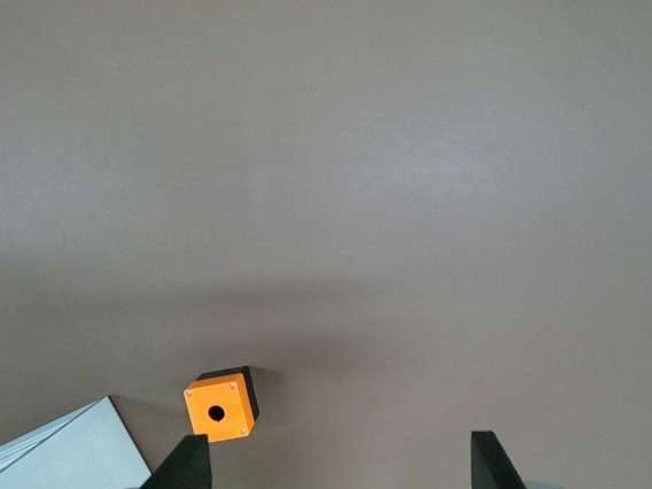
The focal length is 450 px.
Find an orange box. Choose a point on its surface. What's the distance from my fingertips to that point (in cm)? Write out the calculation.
Where the fingertips would meet: at (340, 439), depth ≈ 16.4 cm
Orange box: at (220, 398), depth ≈ 57.9 cm
Forward = object depth − fingertip depth = 57.9 − 16.4 = 41.5 cm
Right of the fingertips ≈ -18.4 cm
Down from the fingertips ≈ 9.9 cm
Straight-line distance = √(forward² + right² + down²) = √(41.5² + (-18.4)² + 9.9²) = 46.5 cm
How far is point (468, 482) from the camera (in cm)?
66.9
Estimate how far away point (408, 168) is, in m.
0.60
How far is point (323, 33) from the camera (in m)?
0.57
